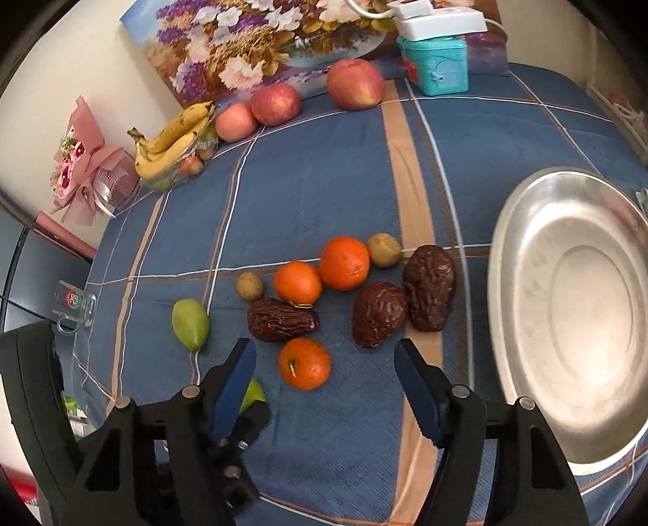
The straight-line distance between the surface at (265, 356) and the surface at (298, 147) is 23.5 centimetres.
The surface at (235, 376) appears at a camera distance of 8.8 centimetres.
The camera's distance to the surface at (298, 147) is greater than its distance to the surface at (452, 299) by 12.9 centimetres.
